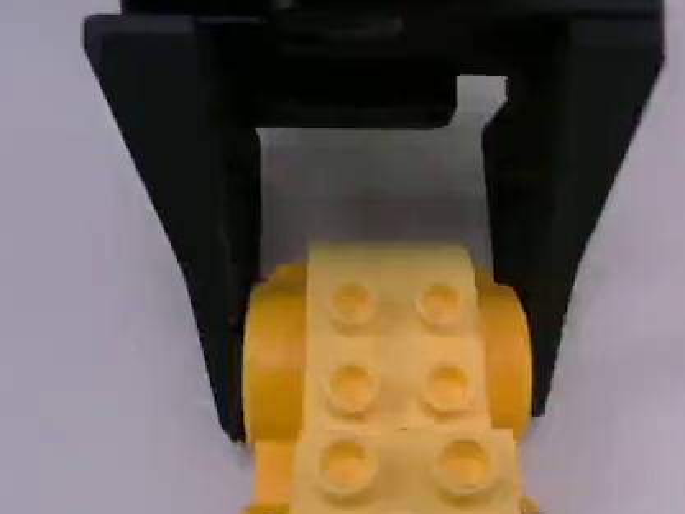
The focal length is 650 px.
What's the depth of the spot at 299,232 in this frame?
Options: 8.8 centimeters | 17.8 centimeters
17.8 centimeters
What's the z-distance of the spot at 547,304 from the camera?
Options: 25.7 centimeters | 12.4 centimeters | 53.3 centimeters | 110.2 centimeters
12.4 centimeters
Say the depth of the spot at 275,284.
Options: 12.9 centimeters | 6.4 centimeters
12.9 centimeters
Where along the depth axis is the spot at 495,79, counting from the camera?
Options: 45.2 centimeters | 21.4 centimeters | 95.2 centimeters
21.4 centimeters
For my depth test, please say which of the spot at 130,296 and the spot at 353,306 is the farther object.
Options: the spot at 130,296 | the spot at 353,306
the spot at 130,296
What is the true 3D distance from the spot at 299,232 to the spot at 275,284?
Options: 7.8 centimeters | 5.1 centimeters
5.1 centimeters
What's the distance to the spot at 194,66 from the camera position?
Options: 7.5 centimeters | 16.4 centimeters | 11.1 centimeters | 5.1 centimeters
11.1 centimeters
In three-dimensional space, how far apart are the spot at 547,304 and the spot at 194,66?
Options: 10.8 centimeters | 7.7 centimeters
7.7 centimeters
